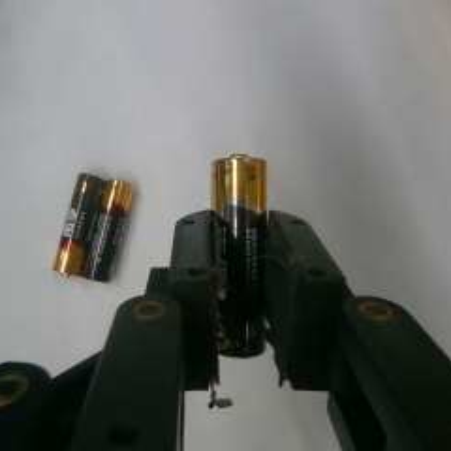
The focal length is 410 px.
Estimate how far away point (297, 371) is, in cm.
7.3
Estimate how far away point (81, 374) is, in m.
0.061
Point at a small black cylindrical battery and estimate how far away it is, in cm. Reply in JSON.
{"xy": [117, 192], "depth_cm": 19.7}
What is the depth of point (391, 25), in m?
0.222
